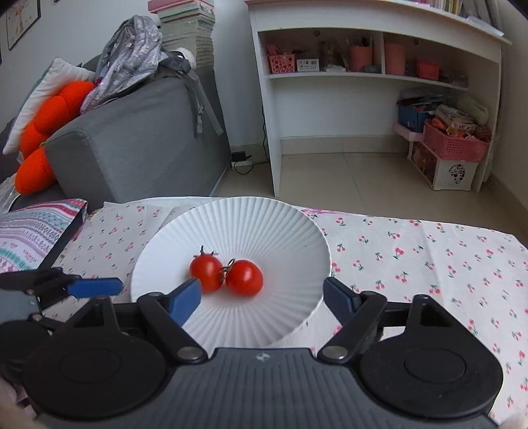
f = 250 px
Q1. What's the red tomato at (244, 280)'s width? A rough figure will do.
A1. 4 centimeters

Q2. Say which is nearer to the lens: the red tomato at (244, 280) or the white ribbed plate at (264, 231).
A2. the red tomato

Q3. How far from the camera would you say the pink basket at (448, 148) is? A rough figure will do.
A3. 72 centimeters

